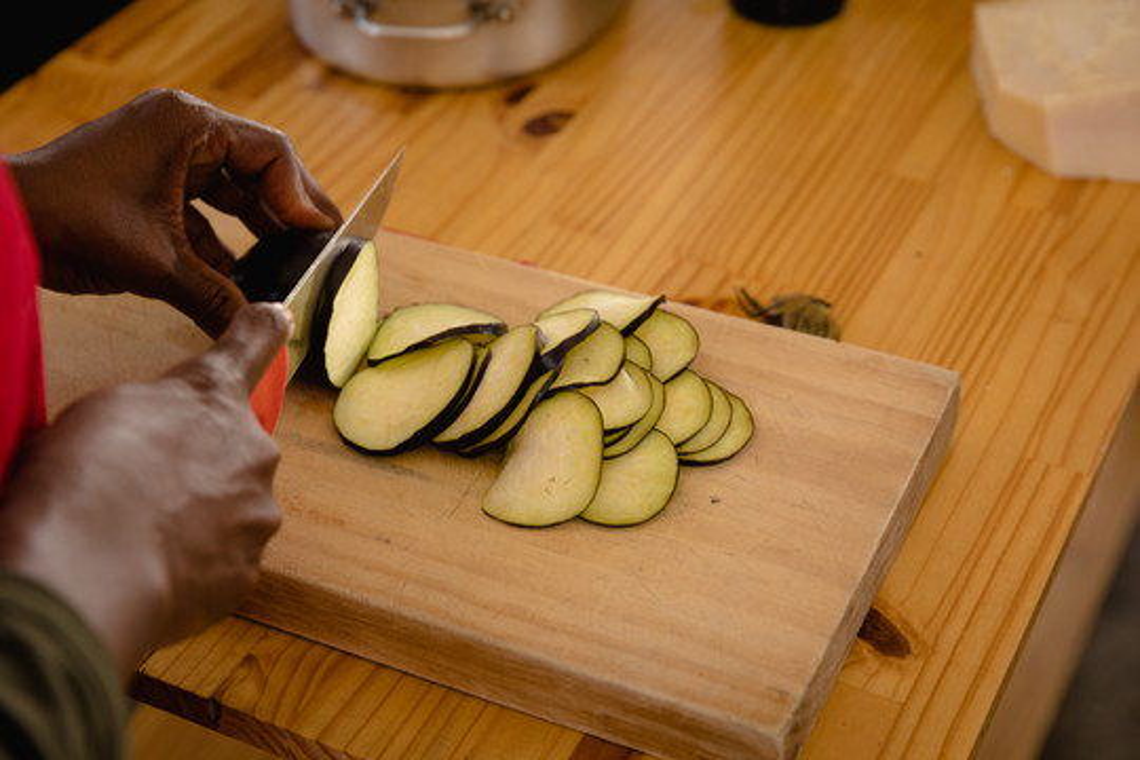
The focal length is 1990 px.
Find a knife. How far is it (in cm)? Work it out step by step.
Position in the image: (313, 288)
Edge pixels: (254, 412), (400, 150)
Apparent size = √((400 - 254)² + (412 - 150)²) = 300 px
Actual size ≈ 15.0 cm
Distance from the camera = focal length · actual size / apparent size = 1990 · 15.0 / 300 = 99.5 cm
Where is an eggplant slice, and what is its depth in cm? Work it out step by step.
Position in the image: (406, 397)
Edge pixels: (340, 433), (476, 357)
Apparent size = √((476 - 340)² + (433 - 357)²) = 156 px
Actual size ≈ 7.7 cm
Distance from the camera = focal length · actual size / apparent size = 1990 · 7.7 / 156 = 98.2 cm
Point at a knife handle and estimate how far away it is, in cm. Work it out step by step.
Position in the image: (271, 391)
Edge pixels: (262, 427), (283, 349)
Apparent size = √((283 - 262)² + (427 - 349)²) = 81 px
Actual size ≈ 3.8 cm
Distance from the camera = focal length · actual size / apparent size = 1990 · 3.8 / 81 = 93.4 cm
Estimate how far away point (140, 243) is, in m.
0.987
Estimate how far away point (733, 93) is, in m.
1.356
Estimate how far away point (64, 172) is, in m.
0.976
